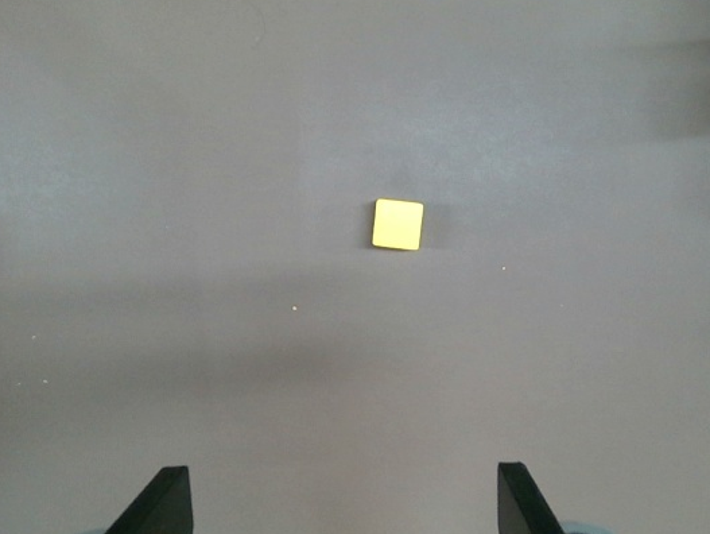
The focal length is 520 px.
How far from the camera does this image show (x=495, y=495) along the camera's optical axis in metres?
0.62

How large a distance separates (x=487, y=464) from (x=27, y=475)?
1.857 ft

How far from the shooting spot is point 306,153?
0.59 metres

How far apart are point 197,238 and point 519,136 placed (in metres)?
0.38

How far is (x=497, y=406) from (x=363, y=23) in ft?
1.51

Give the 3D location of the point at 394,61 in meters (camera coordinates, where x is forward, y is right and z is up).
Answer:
(0.571, 0.043, 0.223)

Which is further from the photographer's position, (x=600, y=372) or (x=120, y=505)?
(x=120, y=505)

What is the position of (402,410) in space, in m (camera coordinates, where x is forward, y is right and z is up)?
(0.617, 0.057, -0.172)

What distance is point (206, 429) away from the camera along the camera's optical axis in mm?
631

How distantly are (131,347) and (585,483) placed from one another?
0.57 metres

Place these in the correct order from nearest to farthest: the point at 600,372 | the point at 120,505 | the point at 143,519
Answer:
the point at 143,519 < the point at 600,372 < the point at 120,505

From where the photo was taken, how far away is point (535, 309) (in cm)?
59.5

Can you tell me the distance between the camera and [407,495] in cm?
62.9

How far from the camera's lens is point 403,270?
598 millimetres

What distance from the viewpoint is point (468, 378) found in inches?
23.94

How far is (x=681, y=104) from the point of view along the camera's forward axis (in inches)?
22.03

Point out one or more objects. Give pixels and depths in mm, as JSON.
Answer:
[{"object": "yellow block", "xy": [399, 223], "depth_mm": 556}]

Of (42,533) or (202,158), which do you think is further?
(42,533)
